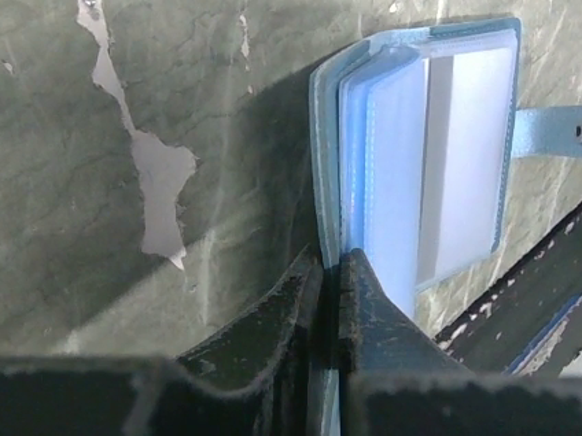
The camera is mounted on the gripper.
estimated depth of point [7, 252] = 13.5 centimetres
lens-to-point [347, 321] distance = 9.6 centimetres
point [7, 252]–point [464, 196] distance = 15.4 centimetres
point [313, 14] ↔ point [347, 321] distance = 10.0 centimetres
camera depth of point [464, 196] = 22.0 centimetres
measured depth of point [293, 395] = 7.6 centimetres
